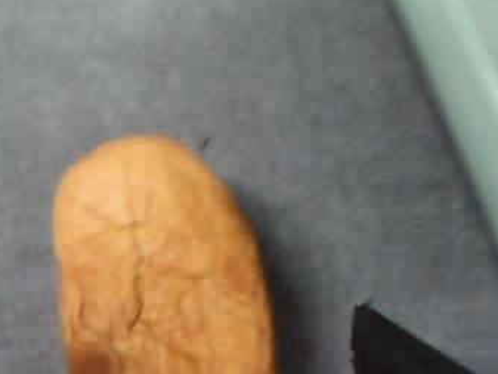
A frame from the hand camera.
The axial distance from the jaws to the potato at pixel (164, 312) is 1.5 cm.
